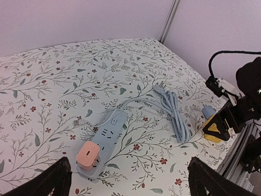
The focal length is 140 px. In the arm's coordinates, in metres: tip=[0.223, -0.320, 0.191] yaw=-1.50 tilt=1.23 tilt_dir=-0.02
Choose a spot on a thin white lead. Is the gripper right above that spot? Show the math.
Thin white lead: at (77, 121)
Where the gripper would land: (104, 190)
Error right in the image ≈ -0.079 m
Error up in the image ≈ 0.147 m
Image right, in the arm's axes = (cos(yaw), sin(yaw)) = (cos(-1.50), sin(-1.50)) = (0.071, -0.997)
Image up, in the arm's axes = (-sin(yaw), cos(yaw)) = (0.997, 0.071)
Move = error right * image right + error up * image up = -0.079 * (0.071, -0.997) + 0.147 * (0.997, 0.071) = (0.141, 0.089) m
Goal = tip + move = (0.223, -0.320) + (0.141, 0.089) = (0.364, -0.231) m
Length of the move = sqrt(0.141^2 + 0.089^2) = 0.167 m
Lined up (within 0.02 m)? 0.167 >= 0.02, so no
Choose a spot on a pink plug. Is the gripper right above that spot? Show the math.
Pink plug: at (88, 155)
Where the gripper would land: (104, 190)
Error right in the image ≈ -0.038 m
Error up in the image ≈ 0.048 m
Image right, in the arm's axes = (cos(yaw), sin(yaw)) = (cos(-1.50), sin(-1.50)) = (0.071, -0.997)
Image up, in the arm's axes = (-sin(yaw), cos(yaw)) = (0.997, 0.071)
Move = error right * image right + error up * image up = -0.038 * (0.071, -0.997) + 0.048 * (0.997, 0.071) = (0.045, 0.041) m
Goal = tip + move = (0.223, -0.320) + (0.045, 0.041) = (0.268, -0.279) m
Length of the move = sqrt(0.045^2 + 0.041^2) = 0.061 m
Lined up (within 0.02 m)? 0.061 >= 0.02, so no
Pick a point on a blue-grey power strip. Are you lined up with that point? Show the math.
Blue-grey power strip: at (106, 131)
Where the gripper would land: (104, 190)
Error right in the image ≈ -0.007 m
Error up in the image ≈ 0.121 m
Image right, in the arm's axes = (cos(yaw), sin(yaw)) = (cos(-1.50), sin(-1.50)) = (0.071, -0.997)
Image up, in the arm's axes = (-sin(yaw), cos(yaw)) = (0.997, 0.071)
Move = error right * image right + error up * image up = -0.007 * (0.071, -0.997) + 0.121 * (0.997, 0.071) = (0.120, 0.016) m
Goal = tip + move = (0.223, -0.320) + (0.120, 0.016) = (0.343, -0.304) m
Length of the move = sqrt(0.120^2 + 0.016^2) = 0.121 m
Lined up (within 0.02 m)? 0.121 >= 0.02, so no
